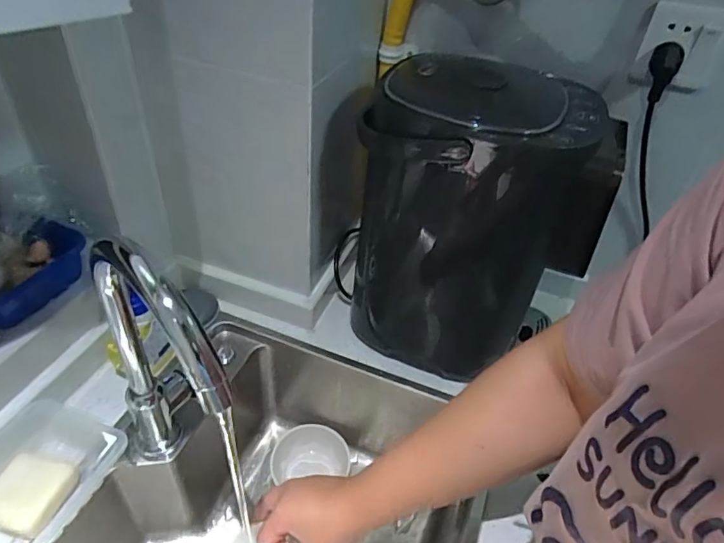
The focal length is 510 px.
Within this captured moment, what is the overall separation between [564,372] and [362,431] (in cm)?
43.4

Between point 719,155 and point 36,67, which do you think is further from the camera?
point 719,155

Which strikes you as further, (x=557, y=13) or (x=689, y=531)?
(x=557, y=13)

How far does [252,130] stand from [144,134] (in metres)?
0.146

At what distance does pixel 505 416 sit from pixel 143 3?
54.1 centimetres

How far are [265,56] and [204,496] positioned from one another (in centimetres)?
61.5

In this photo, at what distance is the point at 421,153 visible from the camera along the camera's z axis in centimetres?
53.6

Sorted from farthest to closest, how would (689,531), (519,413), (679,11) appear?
1. (679,11)
2. (519,413)
3. (689,531)

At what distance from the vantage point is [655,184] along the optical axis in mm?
648

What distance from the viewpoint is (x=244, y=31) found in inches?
20.64

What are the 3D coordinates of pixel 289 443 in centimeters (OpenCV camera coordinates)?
(-11.3, 26.7, 79.4)

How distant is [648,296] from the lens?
1.016 feet

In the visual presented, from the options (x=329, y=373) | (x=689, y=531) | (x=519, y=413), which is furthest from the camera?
(x=329, y=373)

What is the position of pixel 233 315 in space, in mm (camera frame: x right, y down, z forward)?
(-191, 66, 763)

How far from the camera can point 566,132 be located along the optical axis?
0.486 meters

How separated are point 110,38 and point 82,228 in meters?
0.250

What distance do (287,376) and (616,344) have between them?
532mm

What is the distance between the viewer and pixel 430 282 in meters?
0.821

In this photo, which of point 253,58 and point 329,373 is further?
point 329,373

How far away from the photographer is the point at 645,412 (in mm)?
231

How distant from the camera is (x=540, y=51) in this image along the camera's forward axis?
640 millimetres

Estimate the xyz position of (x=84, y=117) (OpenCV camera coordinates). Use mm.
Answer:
(-324, -179, 598)

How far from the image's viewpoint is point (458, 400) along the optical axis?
461mm
